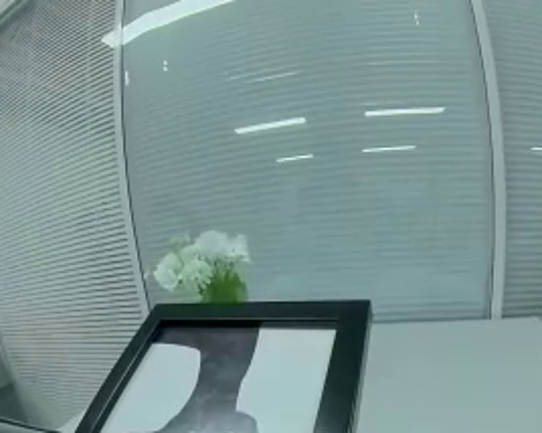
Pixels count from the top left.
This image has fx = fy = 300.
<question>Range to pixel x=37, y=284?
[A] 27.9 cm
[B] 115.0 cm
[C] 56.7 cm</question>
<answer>[B] 115.0 cm</answer>
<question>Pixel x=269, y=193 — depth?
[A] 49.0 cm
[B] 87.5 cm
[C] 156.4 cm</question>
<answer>[B] 87.5 cm</answer>
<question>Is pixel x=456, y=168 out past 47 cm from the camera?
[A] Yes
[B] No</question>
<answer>[A] Yes</answer>
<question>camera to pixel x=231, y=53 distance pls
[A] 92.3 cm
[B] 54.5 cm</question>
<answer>[A] 92.3 cm</answer>
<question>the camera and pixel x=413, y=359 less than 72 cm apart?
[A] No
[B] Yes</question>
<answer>[B] Yes</answer>
